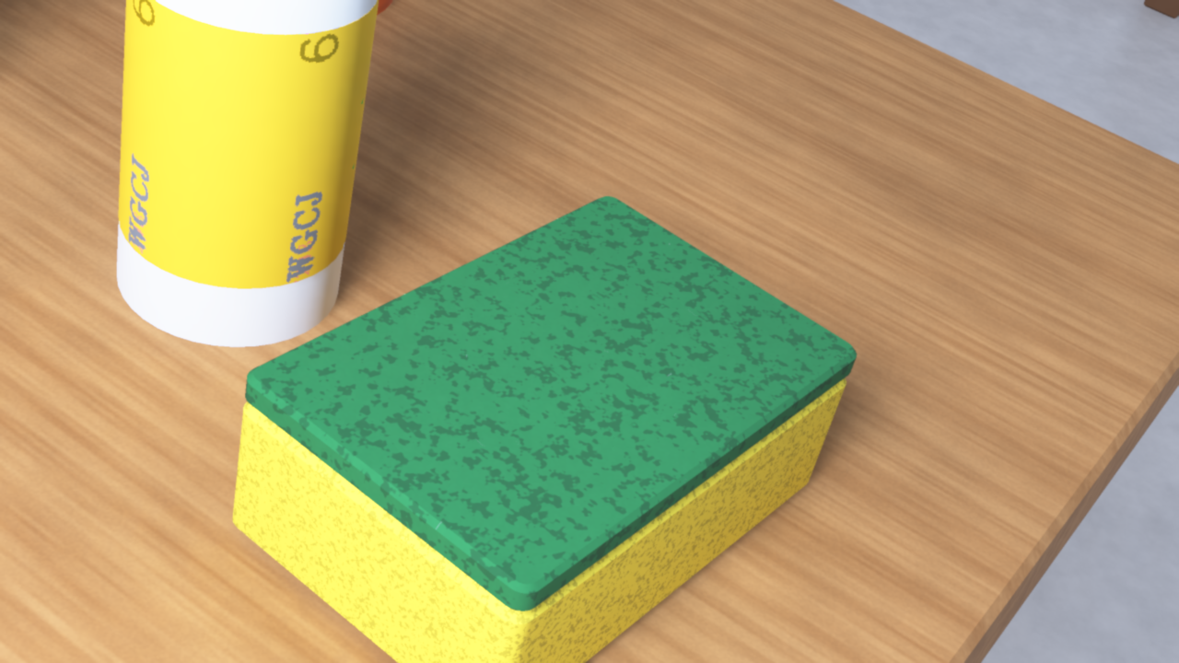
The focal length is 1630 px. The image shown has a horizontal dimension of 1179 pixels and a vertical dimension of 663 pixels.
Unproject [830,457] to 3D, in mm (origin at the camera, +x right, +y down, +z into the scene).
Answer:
(51, 27, 346)

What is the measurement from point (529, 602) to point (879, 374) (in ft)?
0.489

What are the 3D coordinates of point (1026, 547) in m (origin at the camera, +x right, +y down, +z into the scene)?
(0.090, 0.045, 0.336)

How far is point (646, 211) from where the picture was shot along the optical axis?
40.9 centimetres

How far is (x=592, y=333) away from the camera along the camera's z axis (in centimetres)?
30.2

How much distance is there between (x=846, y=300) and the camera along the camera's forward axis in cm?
39.6

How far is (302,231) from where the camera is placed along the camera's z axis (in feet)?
1.065

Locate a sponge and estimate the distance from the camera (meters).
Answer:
[535, 441], 0.275 meters

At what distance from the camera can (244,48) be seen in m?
0.294

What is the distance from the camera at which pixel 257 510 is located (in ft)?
0.939

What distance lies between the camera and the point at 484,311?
0.301 metres

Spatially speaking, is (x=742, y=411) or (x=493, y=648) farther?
(x=742, y=411)

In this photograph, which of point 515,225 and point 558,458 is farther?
point 515,225

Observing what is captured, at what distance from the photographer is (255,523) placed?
0.946 feet

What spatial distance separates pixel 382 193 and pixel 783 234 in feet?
0.334

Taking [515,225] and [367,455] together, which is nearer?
[367,455]

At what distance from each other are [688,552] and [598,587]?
0.032 m

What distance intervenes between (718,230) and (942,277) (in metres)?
0.058
